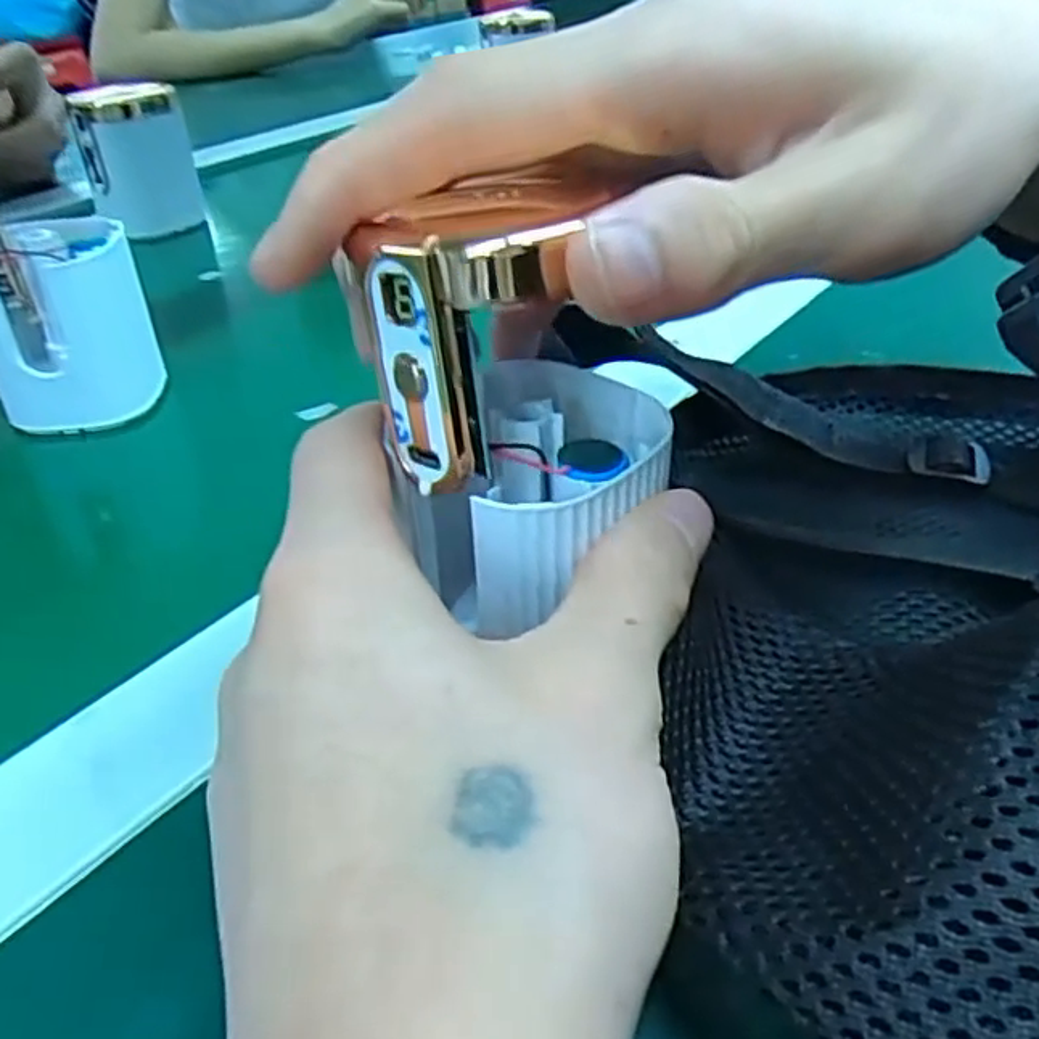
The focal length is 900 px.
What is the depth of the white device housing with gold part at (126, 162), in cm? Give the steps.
Edge pixels: (115, 84), (156, 239)
Physical span ≈ 9.1 cm
Span in the image = √((156 - 115)² + (239 - 84)²) = 160 px
Depth = focal length · physical span / span in the image = 900 · 9.1 / 160 = 51.2 cm
